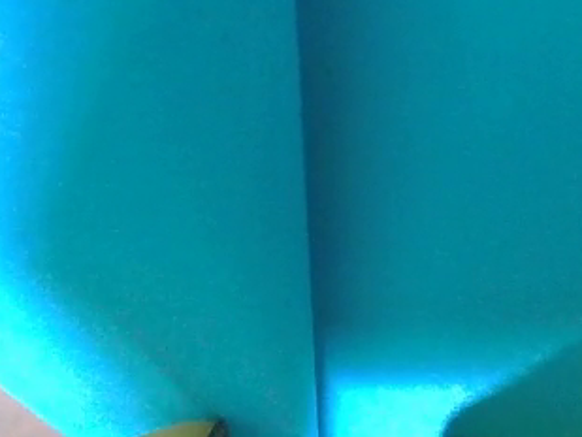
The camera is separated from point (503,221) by 6.5 cm.
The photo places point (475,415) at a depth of 7.7 cm.
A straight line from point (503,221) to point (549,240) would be 0.4 cm long.
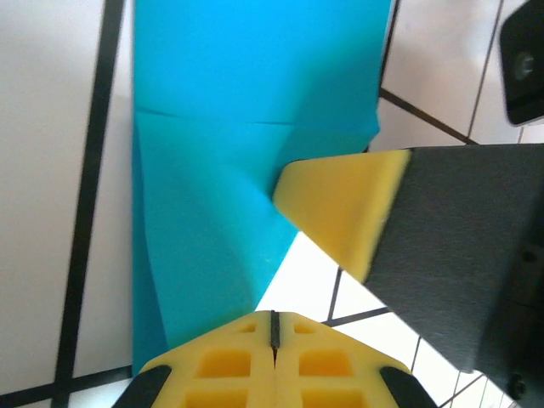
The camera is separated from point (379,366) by 6.3 cm.
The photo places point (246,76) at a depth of 9.5 cm.
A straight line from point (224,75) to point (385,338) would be 16.1 cm long.
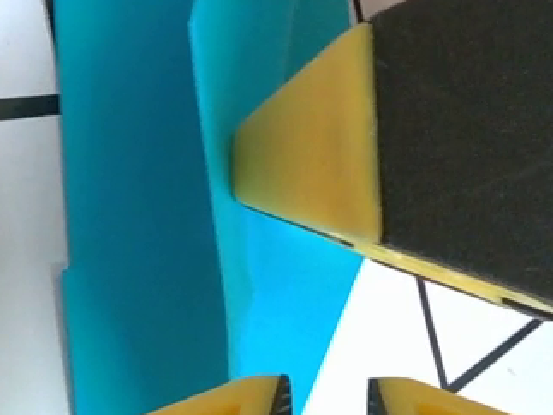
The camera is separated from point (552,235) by 9.3 cm.
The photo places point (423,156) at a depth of 10.0 cm.
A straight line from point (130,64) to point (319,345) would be 8.2 cm long.
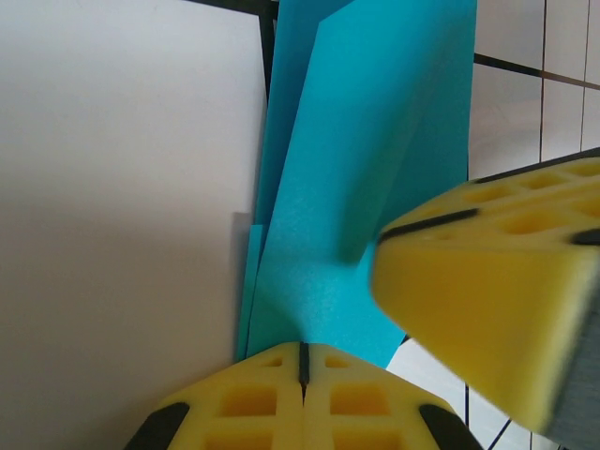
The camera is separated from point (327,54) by 8.7 cm.
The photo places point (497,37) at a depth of 16.3 cm.
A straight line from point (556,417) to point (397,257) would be 3.8 cm long.
